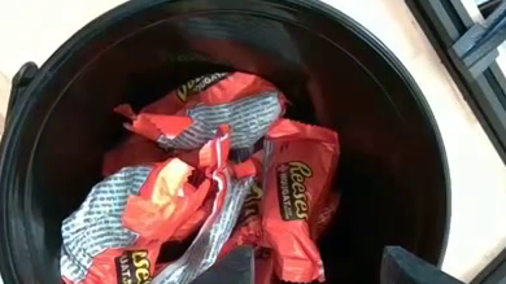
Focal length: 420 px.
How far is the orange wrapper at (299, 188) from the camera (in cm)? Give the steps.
Actual size ≈ 7.7 cm
Edges: (294, 282), (303, 124)
Size in the image = sqrt((303 - 294)^2 + (282 - 124)^2) = 158 px
Depth = focal length * actual size / size in the image = 420 * 7.7 / 158 = 20.5 cm
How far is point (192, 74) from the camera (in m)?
0.192
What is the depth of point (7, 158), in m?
0.116
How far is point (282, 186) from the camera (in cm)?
19.5
